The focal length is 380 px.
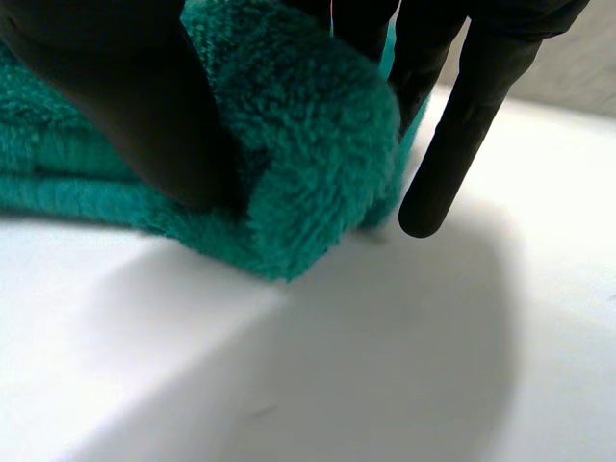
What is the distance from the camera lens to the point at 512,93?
55.5 cm

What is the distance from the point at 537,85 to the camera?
0.536 metres

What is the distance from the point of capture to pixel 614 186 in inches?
8.61

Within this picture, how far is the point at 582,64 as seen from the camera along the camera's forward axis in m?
0.500

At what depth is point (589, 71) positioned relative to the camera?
49.9cm

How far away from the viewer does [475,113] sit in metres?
0.115

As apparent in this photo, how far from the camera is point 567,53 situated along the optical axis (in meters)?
0.505

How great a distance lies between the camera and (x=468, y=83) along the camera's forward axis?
0.363 ft

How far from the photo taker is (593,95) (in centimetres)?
50.5
